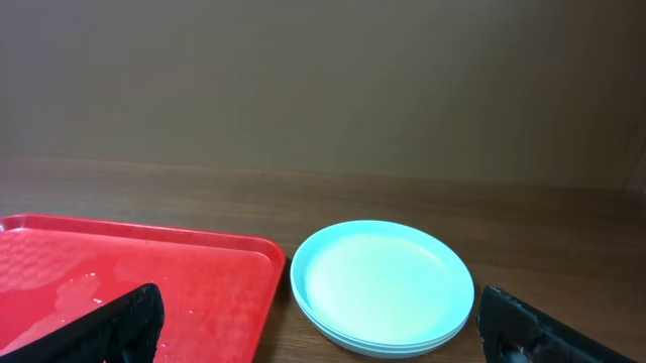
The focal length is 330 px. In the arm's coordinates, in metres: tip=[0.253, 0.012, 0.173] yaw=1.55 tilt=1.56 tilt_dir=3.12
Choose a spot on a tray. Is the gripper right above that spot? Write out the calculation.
Tray: pixel (75, 261)
Where the gripper would land: below the image
Offset right in the image ≈ -0.282 m
Offset up in the image ≈ 0.226 m
Image right, in the arm's axes = (cos(yaw), sin(yaw)) = (cos(1.55), sin(1.55)) = (0.021, 1.000)
Image up, in the arm's axes = (-sin(yaw), cos(yaw)) = (-1.000, 0.021)
Move = offset right · image right + offset up · image up = -0.282 · (0.021, 1.000) + 0.226 · (-1.000, 0.021) = (-0.232, -0.277) m
Target = tip + move = (0.253, 0.012) + (-0.232, -0.277) = (0.021, -0.265) m
Distance to move = √((-0.232)² + (-0.277)²) = 0.361 m
Lined up (within 0.02 m)? 0.361 ≥ 0.02, so no
